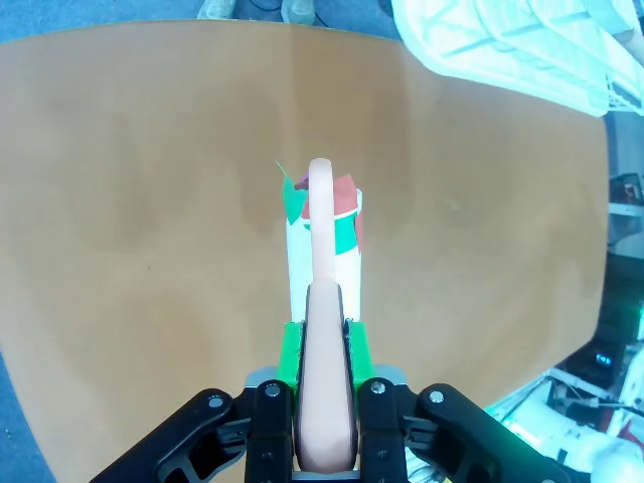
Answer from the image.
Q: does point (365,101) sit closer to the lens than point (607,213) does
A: yep
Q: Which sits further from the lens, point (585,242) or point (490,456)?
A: point (585,242)
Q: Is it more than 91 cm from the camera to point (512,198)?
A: nope
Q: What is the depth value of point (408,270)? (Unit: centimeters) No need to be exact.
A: around 46 cm
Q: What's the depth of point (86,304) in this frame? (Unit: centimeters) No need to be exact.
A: around 31 cm
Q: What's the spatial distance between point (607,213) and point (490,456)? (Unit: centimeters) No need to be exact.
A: around 96 cm
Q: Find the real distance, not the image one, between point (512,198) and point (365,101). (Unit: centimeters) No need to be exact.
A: around 31 cm
